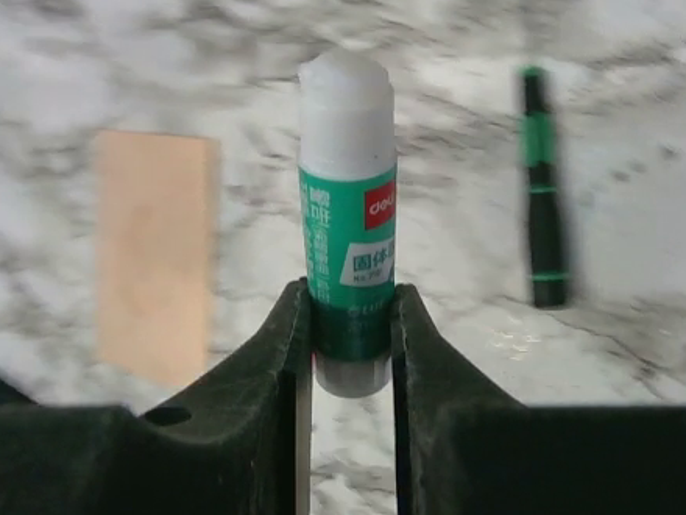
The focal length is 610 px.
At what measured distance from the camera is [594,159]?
0.238 m

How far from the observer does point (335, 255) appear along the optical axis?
0.114 meters

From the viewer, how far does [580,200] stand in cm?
24.4

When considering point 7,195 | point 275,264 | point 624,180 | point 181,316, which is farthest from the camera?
point 7,195

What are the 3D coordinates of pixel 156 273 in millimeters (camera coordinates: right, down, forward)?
(-118, 10, 399)

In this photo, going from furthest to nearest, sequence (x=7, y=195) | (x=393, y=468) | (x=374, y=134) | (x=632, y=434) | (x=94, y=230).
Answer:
(x=7, y=195) > (x=94, y=230) > (x=393, y=468) > (x=374, y=134) > (x=632, y=434)

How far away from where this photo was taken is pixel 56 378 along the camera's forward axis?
1.583 ft

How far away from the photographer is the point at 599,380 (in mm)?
251

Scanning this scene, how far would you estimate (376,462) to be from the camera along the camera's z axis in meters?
0.323

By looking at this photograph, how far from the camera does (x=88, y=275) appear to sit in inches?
17.39

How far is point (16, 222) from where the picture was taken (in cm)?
48.7

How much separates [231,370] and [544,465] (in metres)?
0.068

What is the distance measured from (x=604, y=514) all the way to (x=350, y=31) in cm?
29.1

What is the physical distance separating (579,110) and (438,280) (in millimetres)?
99

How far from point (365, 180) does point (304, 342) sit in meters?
0.031

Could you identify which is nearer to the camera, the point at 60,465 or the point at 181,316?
the point at 60,465

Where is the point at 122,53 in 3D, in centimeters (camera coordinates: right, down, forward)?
(-14.0, -13.0, 39.1)

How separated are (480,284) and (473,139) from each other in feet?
0.214

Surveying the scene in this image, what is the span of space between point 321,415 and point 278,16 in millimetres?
258

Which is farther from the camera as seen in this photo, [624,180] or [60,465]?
[624,180]

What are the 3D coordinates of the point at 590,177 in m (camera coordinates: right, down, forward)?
(0.101, -0.033, 0.240)

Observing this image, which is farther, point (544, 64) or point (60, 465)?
point (544, 64)

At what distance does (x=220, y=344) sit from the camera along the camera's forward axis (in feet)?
1.232
